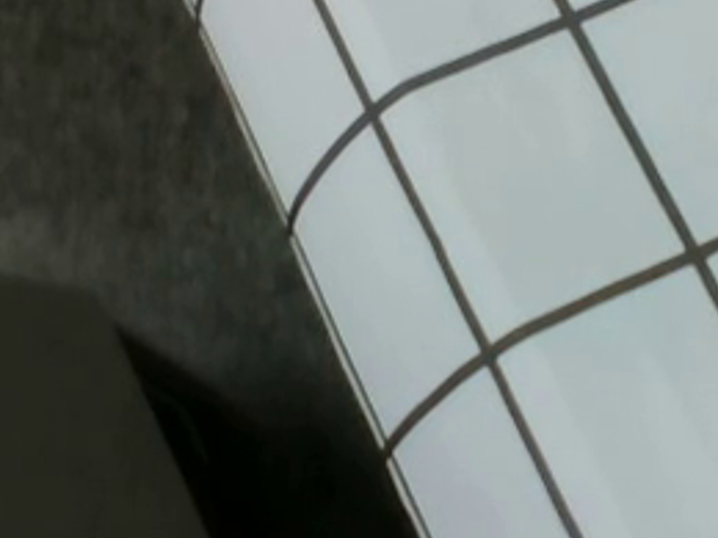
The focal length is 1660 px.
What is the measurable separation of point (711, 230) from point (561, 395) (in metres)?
0.043

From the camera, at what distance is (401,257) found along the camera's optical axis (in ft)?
1.067

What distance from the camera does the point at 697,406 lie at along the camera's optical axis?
1.001 ft

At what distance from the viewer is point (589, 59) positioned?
1.076ft

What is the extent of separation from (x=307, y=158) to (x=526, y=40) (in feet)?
0.164

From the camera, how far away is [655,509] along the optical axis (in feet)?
0.992

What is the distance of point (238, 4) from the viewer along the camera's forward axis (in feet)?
1.143

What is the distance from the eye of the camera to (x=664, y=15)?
1.087 ft

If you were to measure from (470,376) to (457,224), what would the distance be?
0.097ft

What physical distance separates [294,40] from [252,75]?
12 millimetres

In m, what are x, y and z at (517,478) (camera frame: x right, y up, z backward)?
(0.030, -0.039, -0.311)

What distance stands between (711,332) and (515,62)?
0.219 ft

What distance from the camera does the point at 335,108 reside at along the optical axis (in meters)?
0.335

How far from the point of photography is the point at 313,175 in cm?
33.8

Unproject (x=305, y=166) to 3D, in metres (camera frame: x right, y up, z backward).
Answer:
(-0.011, 0.021, -0.339)

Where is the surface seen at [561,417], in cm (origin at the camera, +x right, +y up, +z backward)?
(3.8, -2.8, -30.9)

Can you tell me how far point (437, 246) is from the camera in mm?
322
